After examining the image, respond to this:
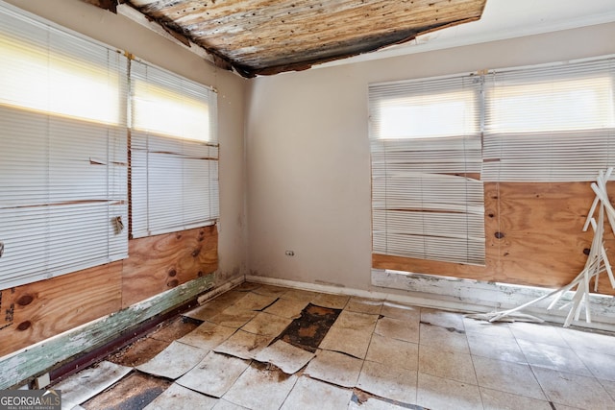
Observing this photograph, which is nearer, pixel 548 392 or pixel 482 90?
pixel 548 392

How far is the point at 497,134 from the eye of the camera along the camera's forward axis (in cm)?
261

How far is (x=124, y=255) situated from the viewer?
7.33 feet

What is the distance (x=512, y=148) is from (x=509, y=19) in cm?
114

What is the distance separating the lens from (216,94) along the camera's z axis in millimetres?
3146

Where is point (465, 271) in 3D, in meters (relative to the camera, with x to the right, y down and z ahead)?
(1.64, 0.69, 2.76)

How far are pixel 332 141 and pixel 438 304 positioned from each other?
218 centimetres

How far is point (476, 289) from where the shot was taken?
2725 millimetres

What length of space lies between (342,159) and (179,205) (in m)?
1.87

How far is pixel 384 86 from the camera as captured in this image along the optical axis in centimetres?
295

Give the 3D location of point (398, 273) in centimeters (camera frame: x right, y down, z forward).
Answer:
(102, 77, 299)

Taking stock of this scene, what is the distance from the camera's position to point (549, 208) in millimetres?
2506

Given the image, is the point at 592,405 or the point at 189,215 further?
the point at 189,215

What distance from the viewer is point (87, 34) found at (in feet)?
6.59

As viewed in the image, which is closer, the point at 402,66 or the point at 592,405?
the point at 592,405

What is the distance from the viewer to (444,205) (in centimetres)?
280

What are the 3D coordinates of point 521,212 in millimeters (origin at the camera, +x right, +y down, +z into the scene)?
(2078, 75, 2588)

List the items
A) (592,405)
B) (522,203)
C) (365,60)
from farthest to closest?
(365,60) → (522,203) → (592,405)

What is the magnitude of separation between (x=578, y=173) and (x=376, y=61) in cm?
223

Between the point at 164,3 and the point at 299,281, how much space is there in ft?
10.3

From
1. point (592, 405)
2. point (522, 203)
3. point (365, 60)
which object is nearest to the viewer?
point (592, 405)

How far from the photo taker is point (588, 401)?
1635 millimetres

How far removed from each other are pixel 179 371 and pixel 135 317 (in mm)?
744
